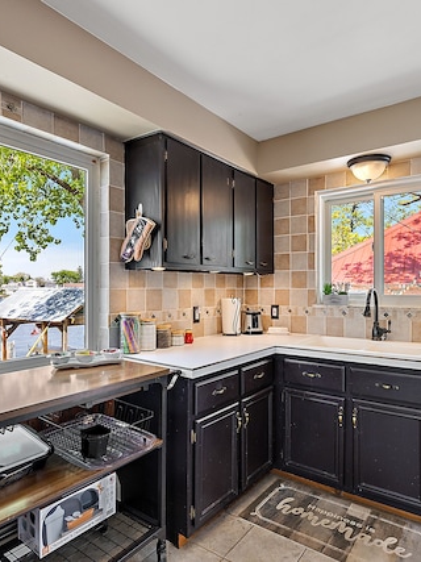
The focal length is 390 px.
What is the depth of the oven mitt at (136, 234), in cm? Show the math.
Edges: (141, 204), (126, 263)
Real size ≈ 37.3 cm
Size in pixels = √((141 - 126)² + (263 - 204)²) = 61 px
Distance = focal length × real size / size in pixels = 390 × 37.3 / 61 = 238.5 cm
